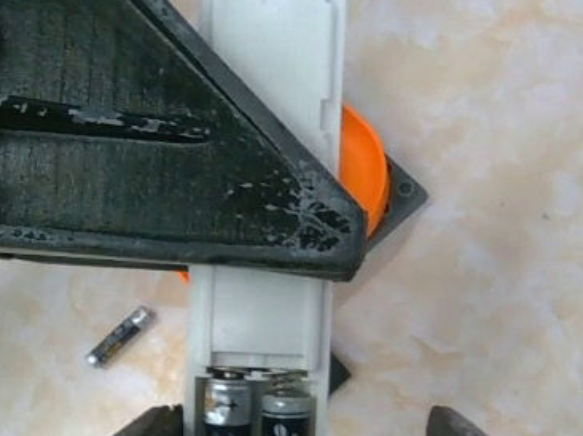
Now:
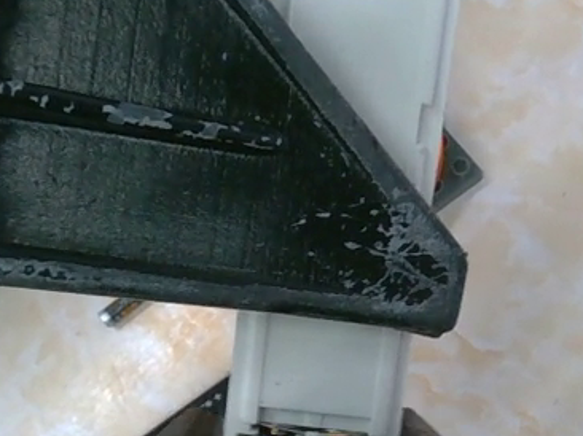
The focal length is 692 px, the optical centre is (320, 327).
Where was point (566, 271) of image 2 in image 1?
[512, 273]
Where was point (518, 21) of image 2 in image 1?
[446, 58]
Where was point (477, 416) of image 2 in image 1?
hidden
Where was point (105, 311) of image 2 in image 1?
[92, 353]
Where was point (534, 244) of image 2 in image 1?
[480, 252]
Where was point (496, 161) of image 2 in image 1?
[439, 182]
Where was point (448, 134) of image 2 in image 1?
[392, 162]
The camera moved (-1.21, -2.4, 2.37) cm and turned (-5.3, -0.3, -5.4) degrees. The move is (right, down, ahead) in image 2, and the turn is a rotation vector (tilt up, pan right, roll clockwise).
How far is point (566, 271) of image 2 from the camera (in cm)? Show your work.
In image 1: (512, 273)
Lens distortion: small
Without the rotation = (512, 273) rotated by (5.3, 0.3, 5.4) degrees = (525, 227)
Parallax in y = 227 - 271 = -44 px
Pixels from centre = 227 - 327 = -100 px
Depth = (focal length · move down - pixels from centre · move ahead) / parallax = (692 · (-2.4) - (-100) · 2.37) / (-44) = (-1660.8 - (-237)) / (-44) = -1423.8 / (-44) = 32.4 cm
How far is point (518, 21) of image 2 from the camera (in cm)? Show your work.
In image 1: (446, 58)
Lens distortion: small
Without the rotation = (446, 58) rotated by (5.3, 0.3, 5.4) degrees = (484, -5)
Parallax in x = 484 - 518 = -34 px
Pixels from centre = 484 - 320 = 164 px
Depth = (focal length · move right - pixels from centre · move ahead) / parallax = (692 · (-1.21) - 164 · 2.37) / (-34) = (-837.32 - 388.68) / (-34) = -1226 / (-34) = 36.1 cm
